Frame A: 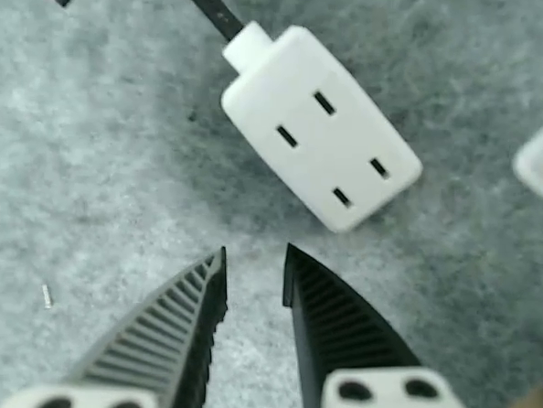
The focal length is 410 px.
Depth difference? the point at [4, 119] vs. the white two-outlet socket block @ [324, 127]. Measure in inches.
Around 0.9 in.

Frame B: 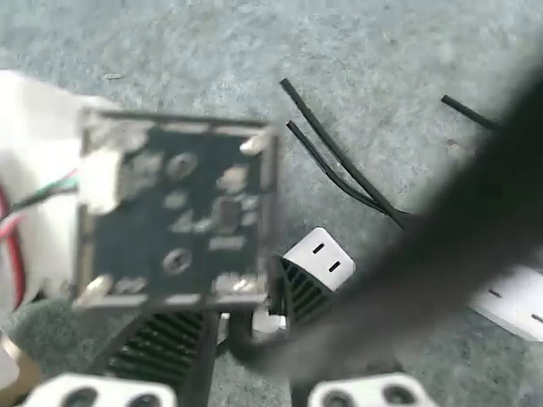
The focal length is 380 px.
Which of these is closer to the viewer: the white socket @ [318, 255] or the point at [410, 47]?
The white socket @ [318, 255].

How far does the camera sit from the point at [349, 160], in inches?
Around 8.9 in.

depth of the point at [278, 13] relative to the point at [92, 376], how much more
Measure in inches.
Around 6.9 in.

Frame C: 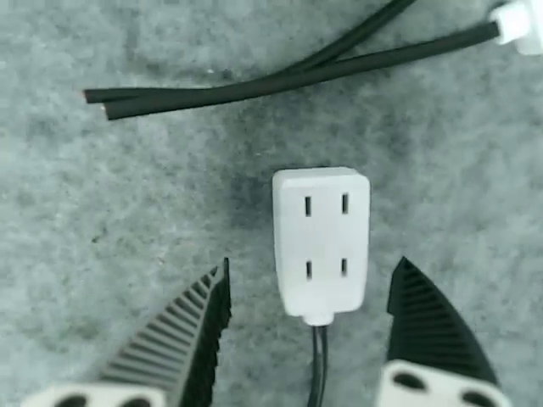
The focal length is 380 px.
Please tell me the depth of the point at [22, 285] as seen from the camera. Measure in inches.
Around 5.7 in.

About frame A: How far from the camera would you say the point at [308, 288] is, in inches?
Around 4.2 in.

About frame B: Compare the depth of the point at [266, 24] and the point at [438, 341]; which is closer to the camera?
The point at [438, 341].

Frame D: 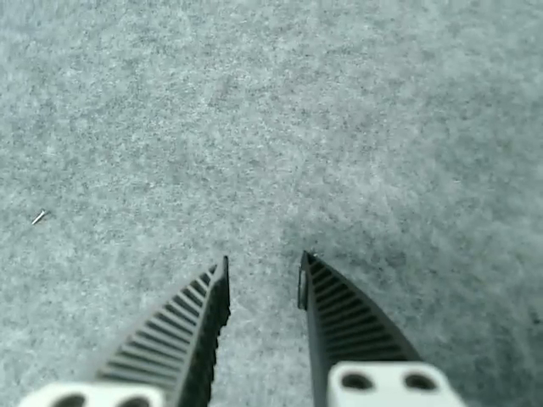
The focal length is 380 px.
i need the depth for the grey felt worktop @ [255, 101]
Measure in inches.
Around 6.1 in.

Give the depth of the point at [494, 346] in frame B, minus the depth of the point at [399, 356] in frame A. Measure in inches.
4.5 in.

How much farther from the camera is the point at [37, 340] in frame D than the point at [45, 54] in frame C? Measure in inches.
1.2 in.

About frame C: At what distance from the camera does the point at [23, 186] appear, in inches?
Around 5.3 in.

